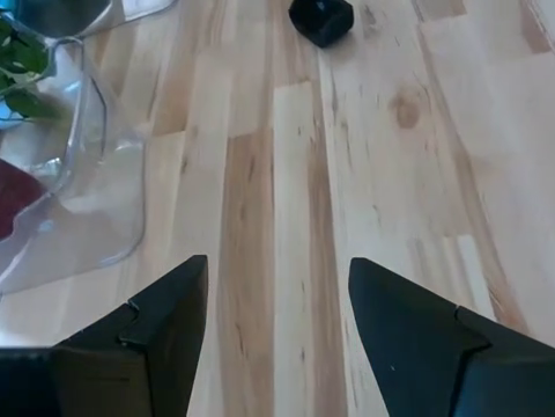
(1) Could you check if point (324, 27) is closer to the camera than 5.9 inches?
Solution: no
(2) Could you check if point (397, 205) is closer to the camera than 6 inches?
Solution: no
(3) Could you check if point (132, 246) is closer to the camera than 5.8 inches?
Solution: no
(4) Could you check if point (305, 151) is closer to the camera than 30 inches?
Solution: yes
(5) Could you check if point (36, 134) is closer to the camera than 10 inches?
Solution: no
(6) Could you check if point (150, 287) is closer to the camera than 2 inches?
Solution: no
